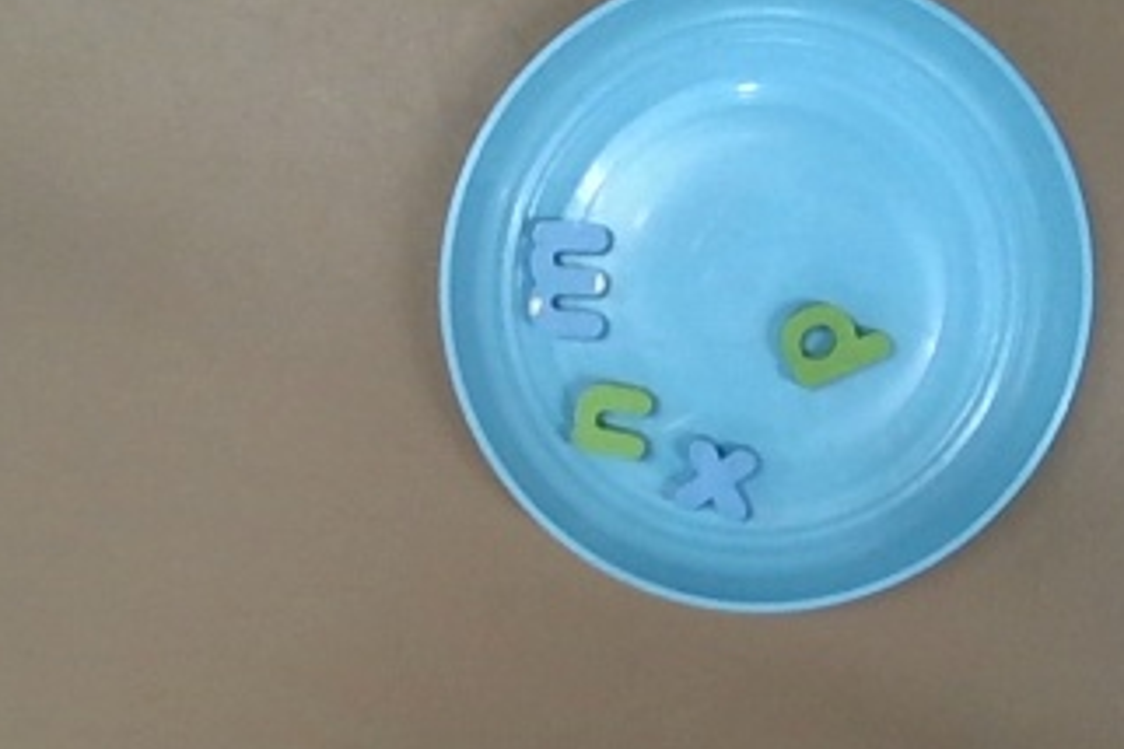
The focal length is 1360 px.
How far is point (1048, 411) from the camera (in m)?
0.417
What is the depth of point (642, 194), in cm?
43.2
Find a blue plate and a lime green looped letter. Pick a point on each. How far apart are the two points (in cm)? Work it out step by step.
Blue plate: at (772, 274), depth ~ 43.6 cm
Lime green looped letter: at (842, 344), depth ~ 43.2 cm
Difference in the image plane ~ 3.2 cm
Depth difference = 43.6 - 43.2 = 0.4 cm
Total distance = sqrt(difference in the image plane**2 + depth difference**2) = sqrt(3.2**2 + 0.4**2) = 3.2 cm
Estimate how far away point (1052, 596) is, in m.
0.454
